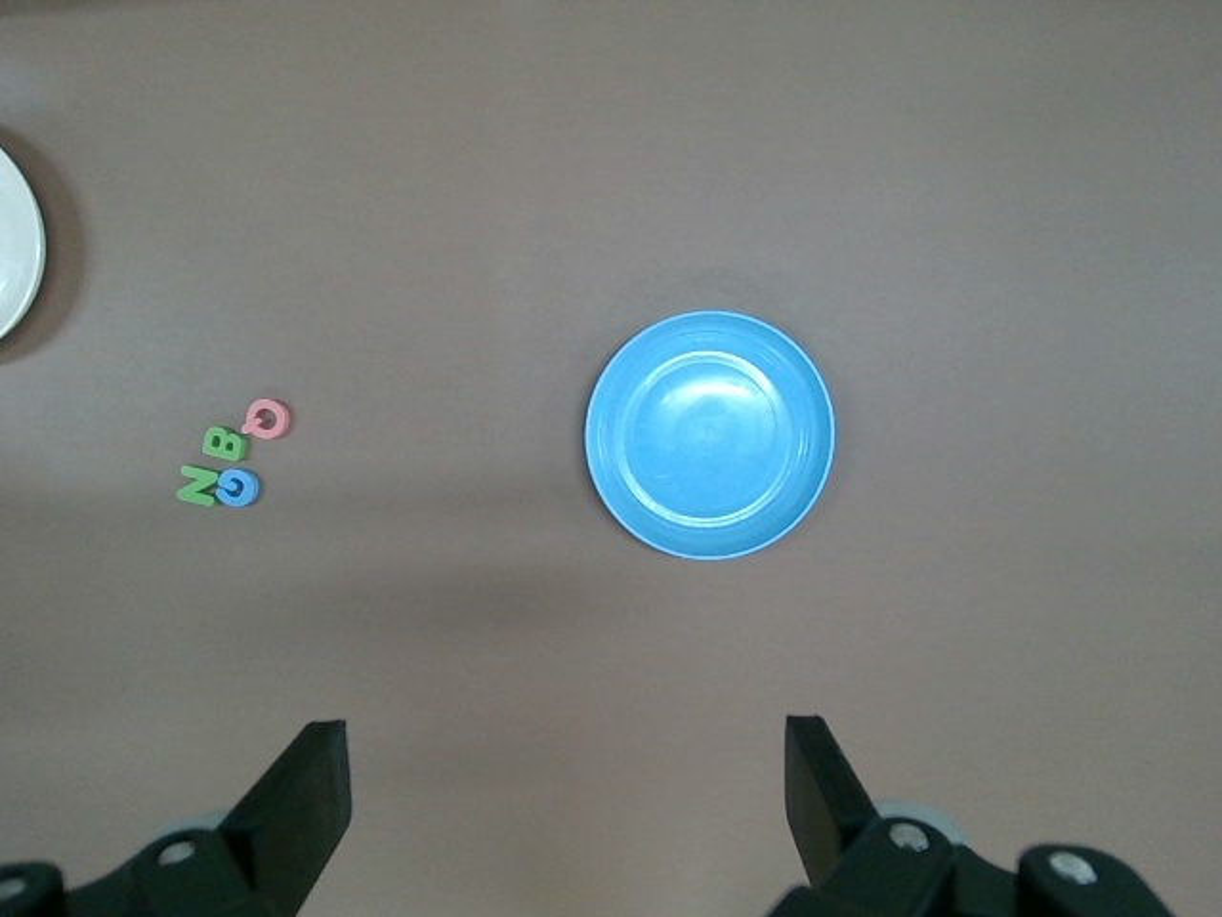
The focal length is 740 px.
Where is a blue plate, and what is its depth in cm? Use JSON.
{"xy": [711, 425], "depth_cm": 60.8}
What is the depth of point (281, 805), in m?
0.119
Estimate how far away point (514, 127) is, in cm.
59.5
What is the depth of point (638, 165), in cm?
59.7
